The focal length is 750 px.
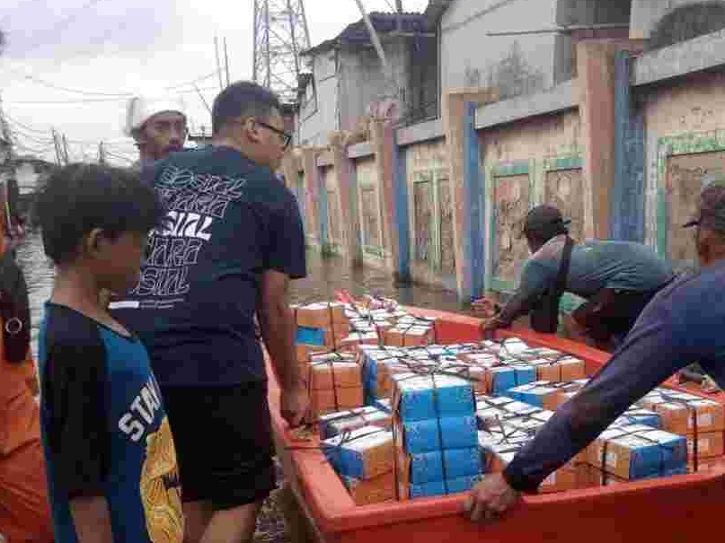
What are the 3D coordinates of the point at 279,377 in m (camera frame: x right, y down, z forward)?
(-0.29, 0.37, 2.58)

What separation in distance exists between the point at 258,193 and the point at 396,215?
9781 mm

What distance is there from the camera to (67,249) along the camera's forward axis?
161 centimetres

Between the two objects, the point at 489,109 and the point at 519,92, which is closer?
the point at 489,109

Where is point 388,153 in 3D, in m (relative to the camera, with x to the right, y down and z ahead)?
(0.41, -1.87, 11.86)

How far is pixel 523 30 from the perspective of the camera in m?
12.2

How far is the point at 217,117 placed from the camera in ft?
8.18

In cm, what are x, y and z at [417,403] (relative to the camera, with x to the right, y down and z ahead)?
(18, 43, 245)

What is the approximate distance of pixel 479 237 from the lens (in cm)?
922

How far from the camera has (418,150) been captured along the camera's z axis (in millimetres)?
11062

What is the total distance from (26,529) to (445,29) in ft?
49.4

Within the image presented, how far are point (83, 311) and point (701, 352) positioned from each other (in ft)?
4.46

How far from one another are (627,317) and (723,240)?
2.62 meters

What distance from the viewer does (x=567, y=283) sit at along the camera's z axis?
14.2 feet

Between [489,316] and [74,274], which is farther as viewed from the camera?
[489,316]

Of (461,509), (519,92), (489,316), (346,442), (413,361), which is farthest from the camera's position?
(519,92)

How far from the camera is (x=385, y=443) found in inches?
102

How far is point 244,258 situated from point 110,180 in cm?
70

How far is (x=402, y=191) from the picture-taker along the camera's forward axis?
11841 mm

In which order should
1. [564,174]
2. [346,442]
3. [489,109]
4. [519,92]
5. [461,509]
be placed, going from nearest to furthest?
[461,509], [346,442], [564,174], [489,109], [519,92]

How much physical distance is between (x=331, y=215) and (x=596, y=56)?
11024 millimetres

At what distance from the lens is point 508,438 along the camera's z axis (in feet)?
8.96
